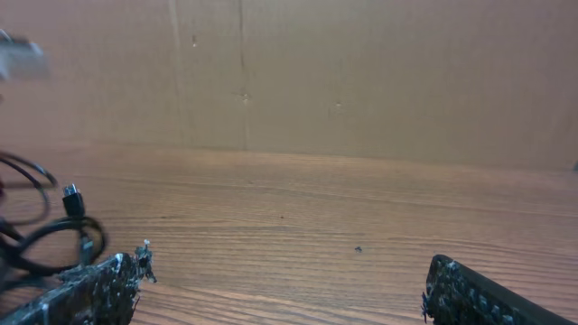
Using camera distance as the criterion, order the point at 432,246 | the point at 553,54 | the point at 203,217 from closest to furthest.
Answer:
the point at 432,246 → the point at 203,217 → the point at 553,54

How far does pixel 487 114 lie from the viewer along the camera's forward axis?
556 millimetres

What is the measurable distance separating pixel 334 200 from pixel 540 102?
431 mm

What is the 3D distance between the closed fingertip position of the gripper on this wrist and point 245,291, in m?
0.244

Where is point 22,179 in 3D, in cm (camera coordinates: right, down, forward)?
(-48.4, 3.3, 53.1)

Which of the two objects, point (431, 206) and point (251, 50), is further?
point (251, 50)

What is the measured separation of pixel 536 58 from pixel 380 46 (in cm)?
26.8

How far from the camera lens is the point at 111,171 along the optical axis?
0.557 m

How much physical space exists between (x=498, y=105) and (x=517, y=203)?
19.5 cm

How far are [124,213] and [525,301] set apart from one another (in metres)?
0.477

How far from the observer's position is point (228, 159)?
0.610 meters

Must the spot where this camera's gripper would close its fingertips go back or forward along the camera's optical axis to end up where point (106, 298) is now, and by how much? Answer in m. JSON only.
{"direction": "back", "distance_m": 0.017}

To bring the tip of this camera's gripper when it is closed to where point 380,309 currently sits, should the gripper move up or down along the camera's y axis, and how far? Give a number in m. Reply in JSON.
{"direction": "down", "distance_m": 0.113}

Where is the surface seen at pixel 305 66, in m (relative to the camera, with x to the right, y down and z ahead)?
(0.037, -0.184, 0.570)

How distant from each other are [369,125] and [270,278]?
1.270 feet

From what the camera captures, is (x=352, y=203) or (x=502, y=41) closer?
(x=352, y=203)

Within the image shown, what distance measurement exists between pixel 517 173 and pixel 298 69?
0.469 metres

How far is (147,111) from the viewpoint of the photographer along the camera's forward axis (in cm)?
65.5

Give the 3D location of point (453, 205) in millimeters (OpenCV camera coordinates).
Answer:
(264, 70, 460)

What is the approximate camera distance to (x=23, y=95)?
684 millimetres

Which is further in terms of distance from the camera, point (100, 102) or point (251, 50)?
point (100, 102)

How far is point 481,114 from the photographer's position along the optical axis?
55.7cm

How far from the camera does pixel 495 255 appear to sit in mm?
360

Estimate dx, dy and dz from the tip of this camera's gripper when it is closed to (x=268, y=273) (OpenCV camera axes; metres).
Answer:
(-0.020, 0.094, 0.238)

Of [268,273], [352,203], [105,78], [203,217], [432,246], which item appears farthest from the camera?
[105,78]

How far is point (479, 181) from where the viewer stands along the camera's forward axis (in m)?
0.531

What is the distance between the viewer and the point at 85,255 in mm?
351
